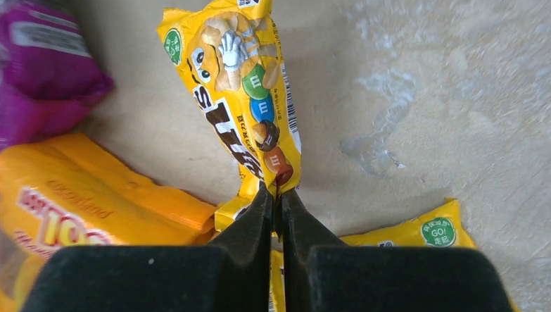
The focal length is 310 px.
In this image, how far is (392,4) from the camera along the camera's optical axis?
0.156 meters

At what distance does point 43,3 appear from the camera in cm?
17.8

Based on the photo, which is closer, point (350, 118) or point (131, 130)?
point (350, 118)

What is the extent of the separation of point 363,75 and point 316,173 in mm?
62

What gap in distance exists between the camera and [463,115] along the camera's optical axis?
154 millimetres

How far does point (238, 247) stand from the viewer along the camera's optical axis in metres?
0.076

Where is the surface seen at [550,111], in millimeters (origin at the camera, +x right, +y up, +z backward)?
(131, 21, -142)

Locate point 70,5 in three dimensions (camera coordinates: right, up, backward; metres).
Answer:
(-0.148, 0.109, -0.222)

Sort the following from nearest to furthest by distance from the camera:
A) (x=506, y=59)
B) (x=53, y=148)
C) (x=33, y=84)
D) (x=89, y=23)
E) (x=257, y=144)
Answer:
(x=257, y=144) → (x=506, y=59) → (x=33, y=84) → (x=53, y=148) → (x=89, y=23)

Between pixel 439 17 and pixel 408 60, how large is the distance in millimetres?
24

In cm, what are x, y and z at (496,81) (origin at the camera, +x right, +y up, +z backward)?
(10.9, 3.7, -14.7)

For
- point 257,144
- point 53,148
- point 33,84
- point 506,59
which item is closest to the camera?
point 257,144

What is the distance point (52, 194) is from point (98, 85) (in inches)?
3.22

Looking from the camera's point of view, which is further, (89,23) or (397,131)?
(89,23)

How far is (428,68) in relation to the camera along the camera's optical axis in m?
0.156

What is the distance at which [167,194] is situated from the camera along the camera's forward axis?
0.647ft

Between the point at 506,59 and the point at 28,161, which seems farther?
the point at 28,161

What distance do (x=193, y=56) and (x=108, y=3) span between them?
0.433ft

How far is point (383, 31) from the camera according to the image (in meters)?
0.160

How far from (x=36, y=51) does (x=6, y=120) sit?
0.148 ft

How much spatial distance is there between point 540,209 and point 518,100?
0.185 feet

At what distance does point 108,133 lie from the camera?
232 millimetres

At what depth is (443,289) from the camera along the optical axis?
0.101ft
